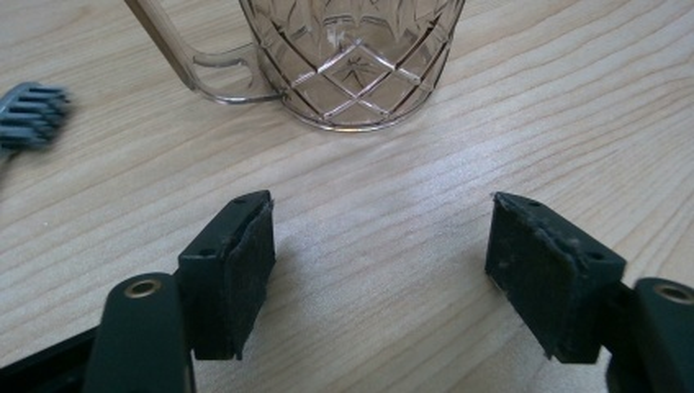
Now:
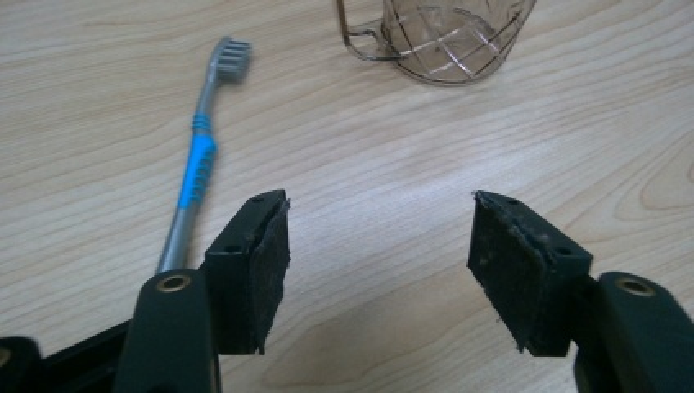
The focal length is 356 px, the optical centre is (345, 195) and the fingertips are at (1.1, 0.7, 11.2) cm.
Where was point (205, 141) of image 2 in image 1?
out of view
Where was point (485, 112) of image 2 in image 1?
[412, 168]
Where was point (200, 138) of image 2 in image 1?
out of view
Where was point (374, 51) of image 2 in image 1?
[243, 90]
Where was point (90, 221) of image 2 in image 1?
out of view
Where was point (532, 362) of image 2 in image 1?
out of view
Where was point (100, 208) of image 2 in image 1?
out of view
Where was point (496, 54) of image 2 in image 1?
[417, 82]
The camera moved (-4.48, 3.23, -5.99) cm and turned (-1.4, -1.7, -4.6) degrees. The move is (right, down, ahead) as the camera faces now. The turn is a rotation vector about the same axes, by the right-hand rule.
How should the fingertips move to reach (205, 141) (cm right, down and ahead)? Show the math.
Same point in image 1: out of view, so can't triangulate
Estimated depth ≈ 15.8 cm
Right of the camera = (x - centre x) * depth / focal length = (205 - 345) * 15.8 / 356 = -6.2 cm
Down from the camera = (y - centre y) * depth / focal length = (141 - 195) * 15.8 / 356 = -2.4 cm
From the fingertips = (right, down, depth) - fingertips = (-6.2, -2.4, 15.8) - (1.1, 0.7, 11.2) = (-7.3, -3.1, 4.6) cm
Would closing now pinch that exact spot? no
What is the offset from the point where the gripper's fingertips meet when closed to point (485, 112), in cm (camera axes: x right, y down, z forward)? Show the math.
Same point in image 1: (412, 168)
Lens distortion: small
With the camera's turn undone = (412, 168) rotated by (1.4, 1.7, 4.6) degrees = (425, 165)
Shift in x = 425 - 485 = -60 px
Pixels from centre = 425 - 345 = 80 px
Depth = (focal length * move right - pixels from centre * move ahead) / shift = (356 * (-4.48) - 80 * (-5.99)) / (-60) = (-1594.88 - (-479.2)) / (-60) = -1115.68 / (-60) = 18.6 cm
Right of the camera = (x - centre x) * depth / focal length = (485 - 345) * 18.6 / 356 = 7.3 cm
Down from the camera = (y - centre y) * depth / focal length = (112 - 195) * 18.6 / 356 = -4.3 cm
From the fingertips = (right, down, depth) - fingertips = (7.3, -4.3, 18.6) - (1.1, 0.7, 11.2) = (6.2, -5.0, 7.4) cm
Would closing now pinch that exact spot? no
